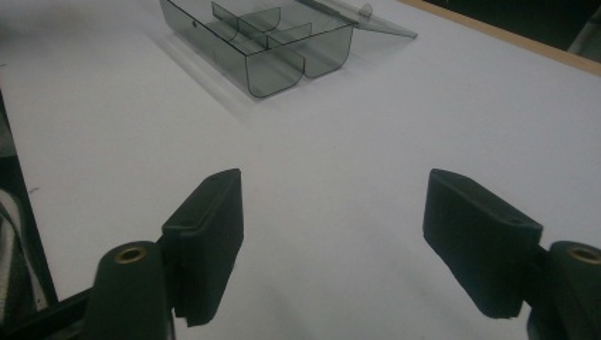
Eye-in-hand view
Prompt: How far back from the lens is the surface at <468, 44> (inches)?
Response: 15.1 inches

Prompt: distance camera the surface at <17, 88>
Use inches.
Response: 10.8 inches

Prompt: depth check: the surface at <462, 264> beyond the surface at <245, 180>? Reply YES or NO.
Response: NO

Prompt: Please report the distance between the lens and the surface at <352, 51>. Use inches.
Response: 14.0 inches

